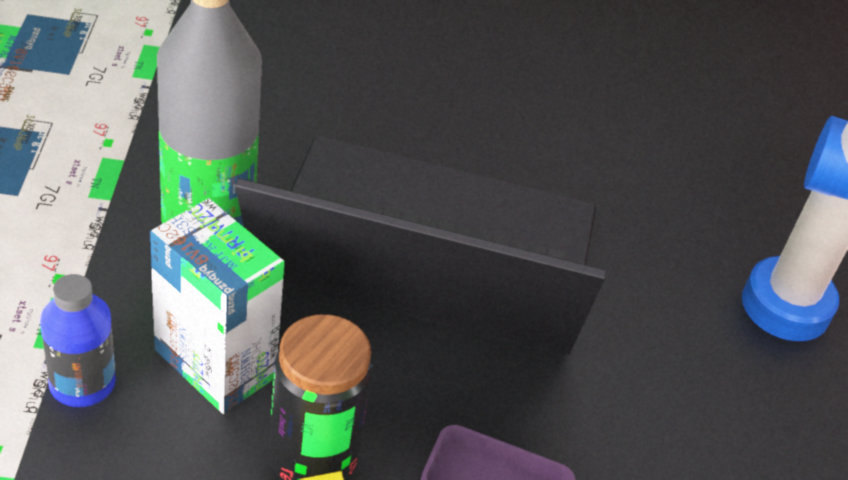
Along the camera's viewing axis, the bottle at [78, 343] is 1016 mm out.
In the real scene, the jar at [319, 398] and pixel [372, 398] are separated by 177 mm, point to point.
Straight-line distance, pixel [115, 384] to the box at [216, 303]: 165 mm.
The bottle at [78, 343] lies at a distance from pixel [78, 206] of about 1180 mm.
The z-distance from the camera to the box at [216, 303] is 996 mm.
